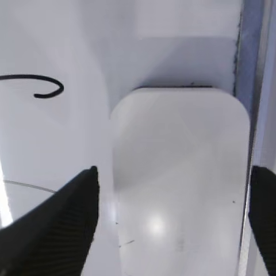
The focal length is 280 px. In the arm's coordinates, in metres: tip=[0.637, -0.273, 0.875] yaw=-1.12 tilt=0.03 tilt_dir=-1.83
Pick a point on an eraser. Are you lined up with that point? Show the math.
Eraser: pixel (180, 127)
Going straight down, the gripper lands at: (172, 175)
Error right in the picture ≈ 0.004 m
Error up in the picture ≈ 0.022 m
Picture right, in the arm's axes = (cos(yaw), sin(yaw)) = (cos(-1.12), sin(-1.12)) = (0.436, -0.900)
Picture up, in the arm's axes = (-sin(yaw), cos(yaw)) = (0.900, 0.436)
Move = error right · picture right + error up · picture up = 0.004 · (0.436, -0.900) + 0.022 · (0.900, 0.436) = (0.022, 0.006) m
Target = tip + move = (0.637, -0.273) + (0.022, 0.006) = (0.659, -0.267) m
Length of the move = √(0.022² + 0.006²) = 0.023 m
Lined up (within 0.02 m)? 0.023 ≥ 0.02, so no
